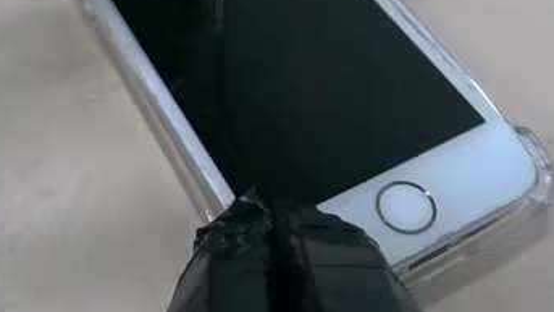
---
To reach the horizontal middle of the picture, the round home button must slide left.
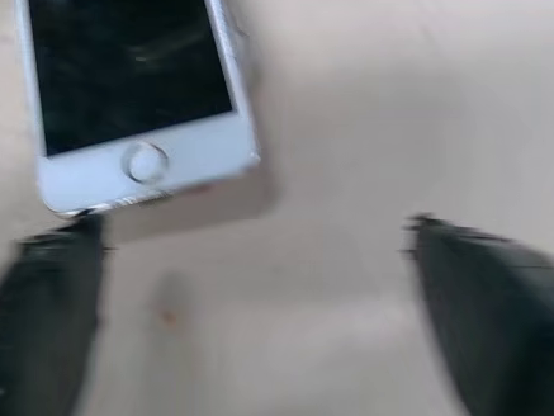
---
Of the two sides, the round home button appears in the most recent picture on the left.
